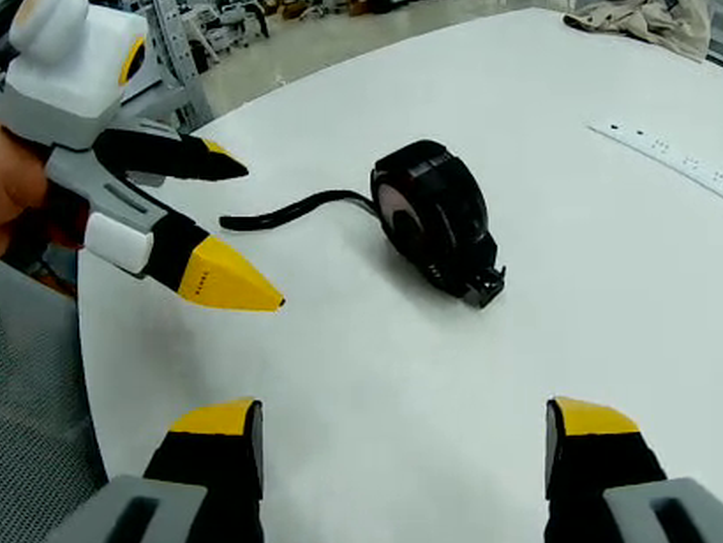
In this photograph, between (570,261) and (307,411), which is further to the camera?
(570,261)

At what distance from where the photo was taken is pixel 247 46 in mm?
3870

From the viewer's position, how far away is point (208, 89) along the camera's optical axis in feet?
9.851

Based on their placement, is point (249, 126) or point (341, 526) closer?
point (341, 526)

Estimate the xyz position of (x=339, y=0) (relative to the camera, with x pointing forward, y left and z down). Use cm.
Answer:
(411.7, 41.5, -364.9)

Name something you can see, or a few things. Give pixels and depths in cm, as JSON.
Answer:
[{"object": "tape measure", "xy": [432, 208], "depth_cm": 21.0}]

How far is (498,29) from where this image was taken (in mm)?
642

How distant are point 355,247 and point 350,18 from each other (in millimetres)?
4693

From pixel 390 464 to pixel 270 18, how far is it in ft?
18.819

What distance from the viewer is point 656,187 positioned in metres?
0.272

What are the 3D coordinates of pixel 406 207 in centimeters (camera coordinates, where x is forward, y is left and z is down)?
(22.6, -2.8, -4.0)

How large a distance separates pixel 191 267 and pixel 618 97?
547 millimetres

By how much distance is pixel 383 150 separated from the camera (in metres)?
0.384

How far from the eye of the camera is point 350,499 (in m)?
0.179

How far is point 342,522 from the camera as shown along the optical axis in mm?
172

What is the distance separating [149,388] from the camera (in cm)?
24.7

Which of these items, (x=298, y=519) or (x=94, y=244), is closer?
(x=94, y=244)

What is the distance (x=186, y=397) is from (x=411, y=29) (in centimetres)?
385.1
